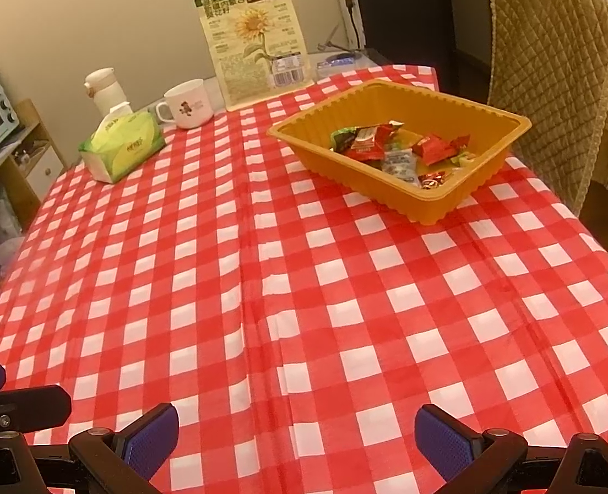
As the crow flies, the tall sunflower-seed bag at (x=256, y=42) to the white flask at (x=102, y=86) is 0.33m.
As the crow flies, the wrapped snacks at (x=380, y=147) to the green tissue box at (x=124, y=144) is 0.46m.
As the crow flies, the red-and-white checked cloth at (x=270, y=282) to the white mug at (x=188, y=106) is 0.51m.
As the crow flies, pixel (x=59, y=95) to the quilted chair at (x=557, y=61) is 1.63m.
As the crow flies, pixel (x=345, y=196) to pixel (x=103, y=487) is 0.45m.
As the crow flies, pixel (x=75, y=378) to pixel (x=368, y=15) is 1.16m.
